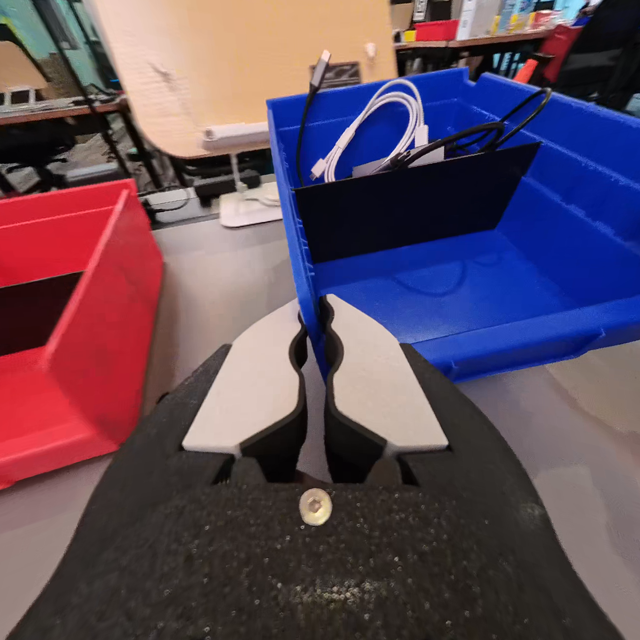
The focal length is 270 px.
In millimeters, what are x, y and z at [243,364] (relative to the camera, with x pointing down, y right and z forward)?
(14, -24, 86)

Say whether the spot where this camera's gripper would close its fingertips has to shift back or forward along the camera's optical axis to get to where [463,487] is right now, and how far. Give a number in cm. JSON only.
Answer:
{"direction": "back", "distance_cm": 8.8}

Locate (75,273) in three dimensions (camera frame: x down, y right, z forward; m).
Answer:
(-0.040, -0.214, 0.235)

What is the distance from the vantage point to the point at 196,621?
0.037 m

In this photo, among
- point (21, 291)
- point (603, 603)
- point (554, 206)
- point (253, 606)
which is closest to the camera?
point (253, 606)

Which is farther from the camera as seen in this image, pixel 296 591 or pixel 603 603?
pixel 603 603

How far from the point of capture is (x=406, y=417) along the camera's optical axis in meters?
0.069

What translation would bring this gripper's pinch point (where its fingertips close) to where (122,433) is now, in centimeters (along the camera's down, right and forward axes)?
(8.9, -13.6, 4.4)

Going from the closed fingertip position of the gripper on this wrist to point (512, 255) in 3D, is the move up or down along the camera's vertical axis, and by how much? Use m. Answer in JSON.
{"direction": "up", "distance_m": 0.047}

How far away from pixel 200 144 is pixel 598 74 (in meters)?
3.160

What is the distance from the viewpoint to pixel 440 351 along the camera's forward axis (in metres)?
0.130

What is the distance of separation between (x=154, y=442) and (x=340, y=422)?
45 millimetres

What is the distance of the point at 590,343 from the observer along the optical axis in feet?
0.443

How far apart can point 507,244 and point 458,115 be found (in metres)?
0.156

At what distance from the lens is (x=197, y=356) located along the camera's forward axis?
261 millimetres

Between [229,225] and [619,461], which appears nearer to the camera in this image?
[619,461]

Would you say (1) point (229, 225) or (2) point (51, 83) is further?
(2) point (51, 83)

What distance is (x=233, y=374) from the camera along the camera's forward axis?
82mm

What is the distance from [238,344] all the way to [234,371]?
13 millimetres

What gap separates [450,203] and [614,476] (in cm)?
22.2

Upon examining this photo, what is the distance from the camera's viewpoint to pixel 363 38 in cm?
35.2

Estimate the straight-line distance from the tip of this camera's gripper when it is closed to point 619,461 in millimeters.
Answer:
226

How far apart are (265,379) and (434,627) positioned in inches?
2.32

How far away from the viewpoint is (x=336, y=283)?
0.239 metres

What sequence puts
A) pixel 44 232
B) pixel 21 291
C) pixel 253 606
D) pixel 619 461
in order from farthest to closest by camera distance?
1. pixel 44 232
2. pixel 21 291
3. pixel 619 461
4. pixel 253 606

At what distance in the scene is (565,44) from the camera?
1893mm

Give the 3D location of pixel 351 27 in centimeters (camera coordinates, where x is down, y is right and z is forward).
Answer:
(-37.7, 4.0, 34.5)
